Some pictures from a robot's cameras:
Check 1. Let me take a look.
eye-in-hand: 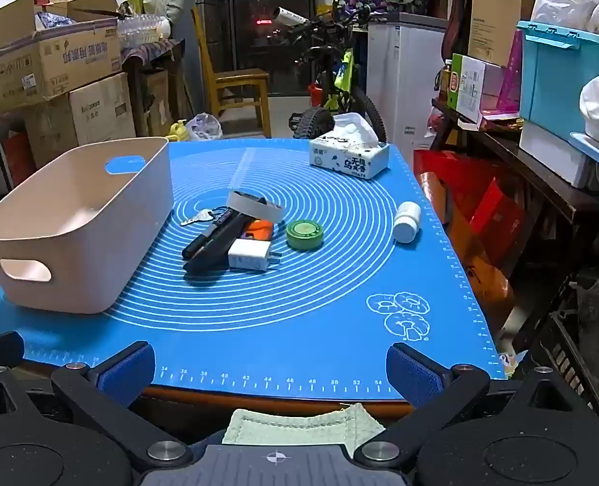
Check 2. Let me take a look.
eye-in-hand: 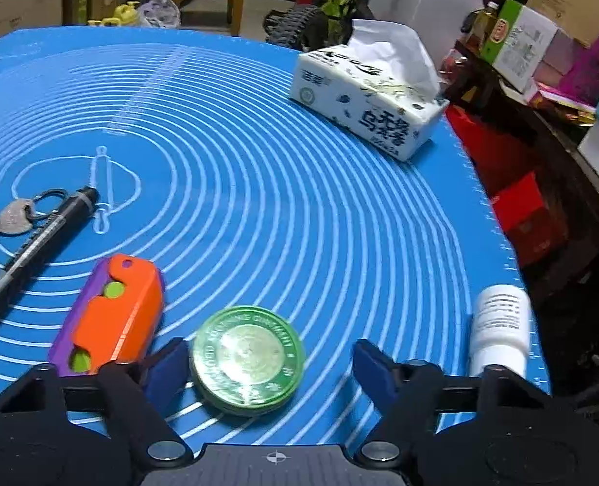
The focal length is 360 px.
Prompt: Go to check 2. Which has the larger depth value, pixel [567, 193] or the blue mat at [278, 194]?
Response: pixel [567, 193]

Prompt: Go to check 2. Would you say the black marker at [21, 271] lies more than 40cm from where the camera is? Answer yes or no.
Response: no

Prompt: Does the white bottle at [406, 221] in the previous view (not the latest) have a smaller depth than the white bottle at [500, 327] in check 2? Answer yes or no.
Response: no

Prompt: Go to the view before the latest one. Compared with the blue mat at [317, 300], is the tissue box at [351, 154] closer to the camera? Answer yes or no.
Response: no

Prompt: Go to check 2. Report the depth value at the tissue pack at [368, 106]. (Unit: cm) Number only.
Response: 30.1

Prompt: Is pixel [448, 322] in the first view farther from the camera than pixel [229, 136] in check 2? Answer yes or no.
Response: yes

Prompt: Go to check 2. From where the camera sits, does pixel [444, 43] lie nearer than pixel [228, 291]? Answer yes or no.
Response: no

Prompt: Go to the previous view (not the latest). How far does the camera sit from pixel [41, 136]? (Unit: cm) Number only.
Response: 101.2

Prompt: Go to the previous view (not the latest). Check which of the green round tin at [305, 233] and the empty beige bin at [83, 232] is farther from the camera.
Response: green round tin

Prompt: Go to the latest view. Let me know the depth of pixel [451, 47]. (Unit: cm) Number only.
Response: 110.6

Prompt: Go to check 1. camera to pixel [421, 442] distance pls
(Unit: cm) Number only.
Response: 5.9

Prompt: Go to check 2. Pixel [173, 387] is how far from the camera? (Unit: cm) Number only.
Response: 10.7

